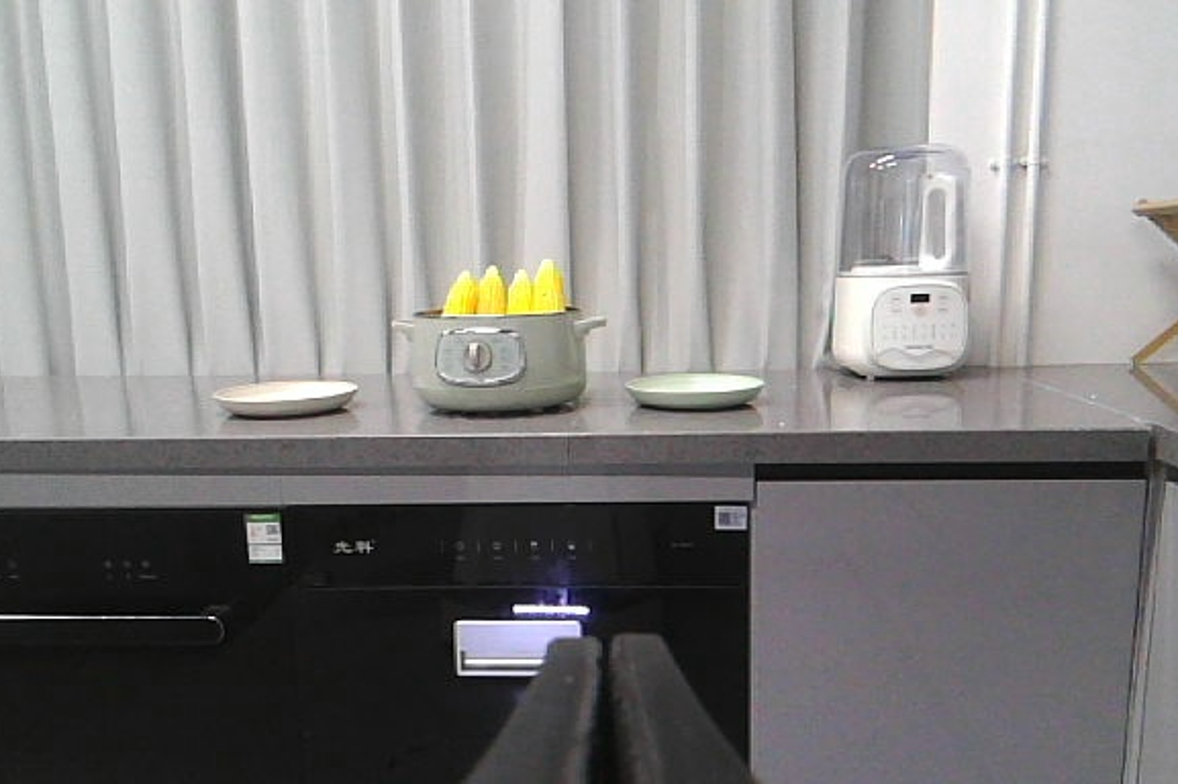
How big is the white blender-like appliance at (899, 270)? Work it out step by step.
Real span: about 35.2 cm
Edges: (898, 375), (901, 148)
Apparent span = sqrt((901 - 898)^2 + (375 - 148)^2) = 227 px
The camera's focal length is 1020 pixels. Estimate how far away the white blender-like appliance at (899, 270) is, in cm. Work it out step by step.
Distance = focal length * real span / apparent span = 1020 * 35.2 / 227 = 158.2 cm
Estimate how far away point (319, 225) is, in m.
1.84
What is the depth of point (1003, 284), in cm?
174.5
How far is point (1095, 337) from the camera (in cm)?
176.6
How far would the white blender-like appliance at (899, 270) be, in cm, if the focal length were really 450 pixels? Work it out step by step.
Distance = focal length * real span / apparent span = 450 * 35.2 / 227 = 69.8 cm
